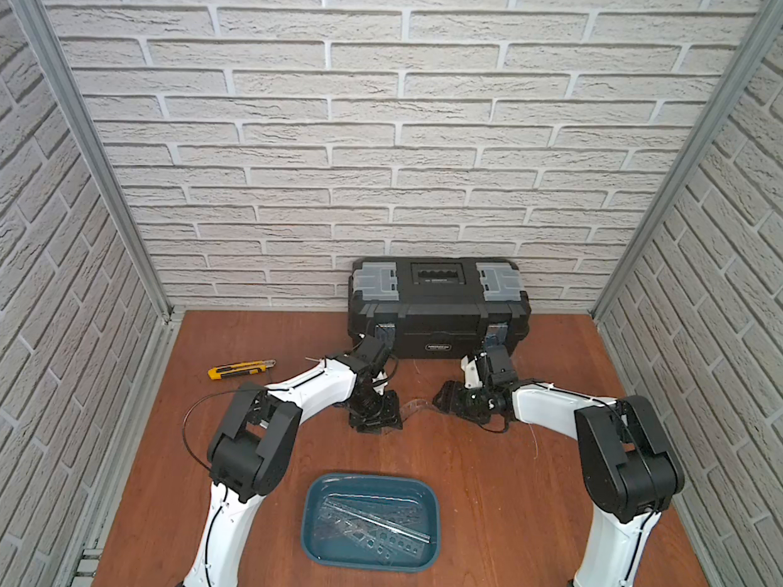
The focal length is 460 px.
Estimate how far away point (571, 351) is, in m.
1.162
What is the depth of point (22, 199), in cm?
73.4
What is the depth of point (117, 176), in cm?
97.0
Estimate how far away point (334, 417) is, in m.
1.023
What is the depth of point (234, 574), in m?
0.665
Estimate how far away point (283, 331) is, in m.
1.186
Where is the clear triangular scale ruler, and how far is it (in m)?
(381, 537), 0.854 m
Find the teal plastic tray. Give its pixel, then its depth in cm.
(350, 520), 87.3 cm
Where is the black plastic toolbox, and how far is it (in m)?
(468, 308), 1.007 m
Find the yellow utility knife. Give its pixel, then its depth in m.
(232, 368), 1.098 m
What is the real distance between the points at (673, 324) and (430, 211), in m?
0.579
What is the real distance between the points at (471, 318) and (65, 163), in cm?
85.9
